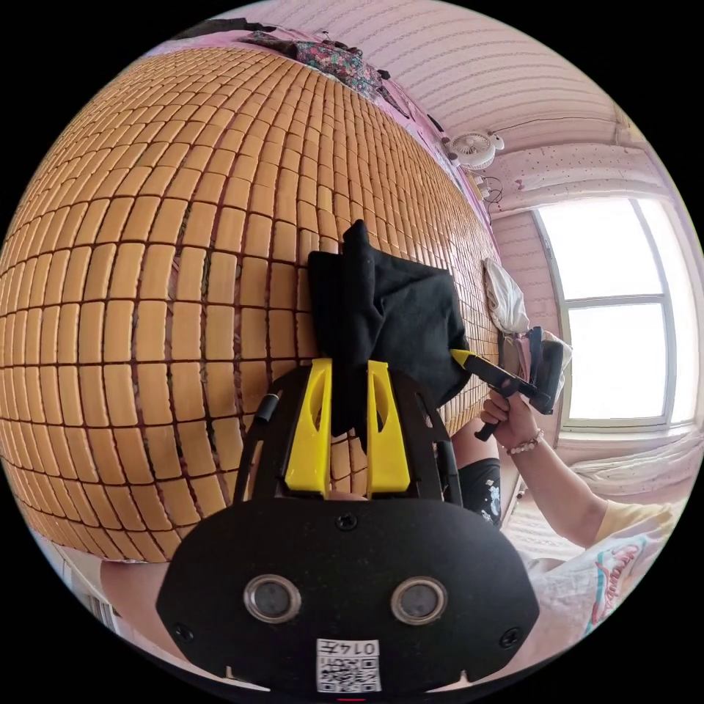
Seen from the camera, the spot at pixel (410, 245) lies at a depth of 0.296 m.
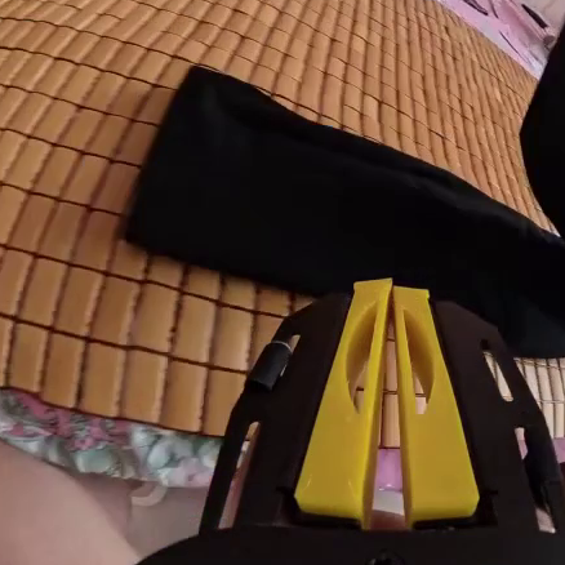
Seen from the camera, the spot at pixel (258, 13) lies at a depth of 0.354 m.
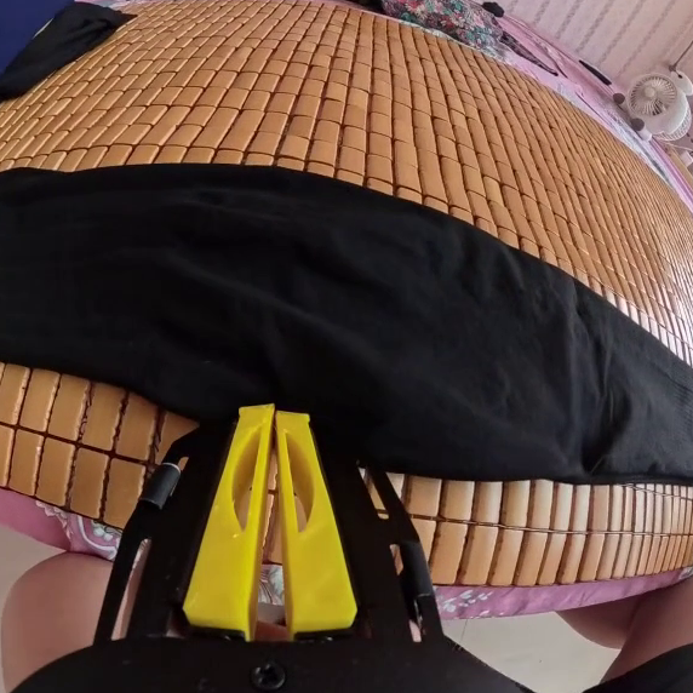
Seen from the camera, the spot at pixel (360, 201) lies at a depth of 0.238 m.
